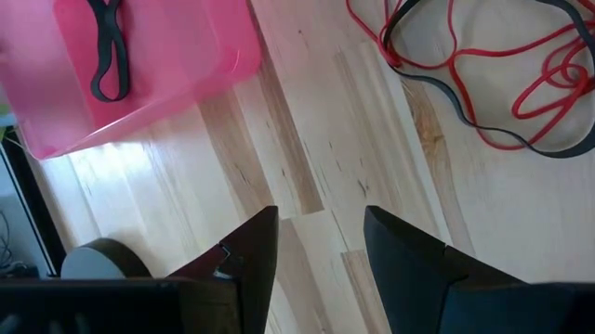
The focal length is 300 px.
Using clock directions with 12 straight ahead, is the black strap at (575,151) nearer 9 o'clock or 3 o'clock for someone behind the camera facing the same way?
3 o'clock
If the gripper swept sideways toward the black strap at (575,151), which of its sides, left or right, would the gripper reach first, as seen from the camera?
left
